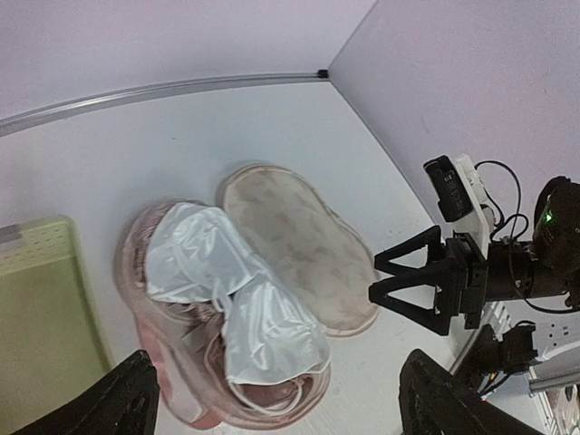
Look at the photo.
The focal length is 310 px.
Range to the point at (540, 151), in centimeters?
46.2 cm.
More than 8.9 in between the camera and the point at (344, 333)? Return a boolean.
True
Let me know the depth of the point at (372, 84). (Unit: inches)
28.5 in.
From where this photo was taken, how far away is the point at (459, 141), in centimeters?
60.0 cm.
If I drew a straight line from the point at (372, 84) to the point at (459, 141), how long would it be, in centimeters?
26.5 cm.
